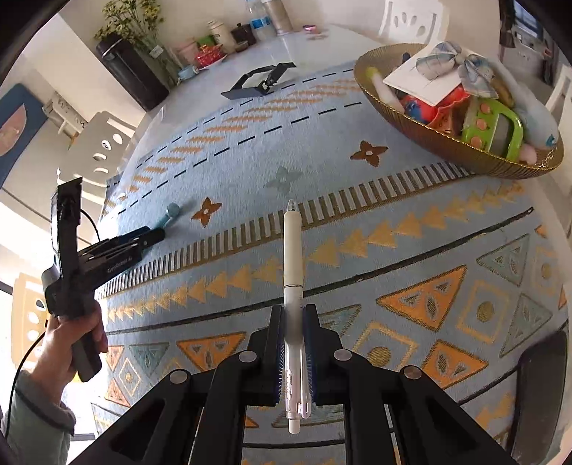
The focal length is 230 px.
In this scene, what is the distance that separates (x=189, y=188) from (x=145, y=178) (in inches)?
6.62

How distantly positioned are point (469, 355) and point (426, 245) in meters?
0.100

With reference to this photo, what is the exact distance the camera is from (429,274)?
0.152m

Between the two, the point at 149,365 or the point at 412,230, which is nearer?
the point at 412,230

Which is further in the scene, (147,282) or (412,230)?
(147,282)

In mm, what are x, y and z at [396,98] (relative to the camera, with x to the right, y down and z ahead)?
(97, -125, 160)

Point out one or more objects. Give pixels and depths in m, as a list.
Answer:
- woven basket (434, 141): 0.142 m
- white pen (294, 273): 0.131 m

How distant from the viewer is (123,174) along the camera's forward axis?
40.9 cm

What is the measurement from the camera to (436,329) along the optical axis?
0.131 metres

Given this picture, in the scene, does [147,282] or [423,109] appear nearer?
[423,109]

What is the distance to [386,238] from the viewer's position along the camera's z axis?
0.178 metres

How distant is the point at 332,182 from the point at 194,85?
2.149 ft

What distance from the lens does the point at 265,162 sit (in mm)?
266

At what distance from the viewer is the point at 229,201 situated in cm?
25.6

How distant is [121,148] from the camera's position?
0.594m

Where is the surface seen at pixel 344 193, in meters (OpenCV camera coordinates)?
(0.056, -0.038, 0.210)

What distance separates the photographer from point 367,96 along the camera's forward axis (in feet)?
0.596

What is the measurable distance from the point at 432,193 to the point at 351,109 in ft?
0.540
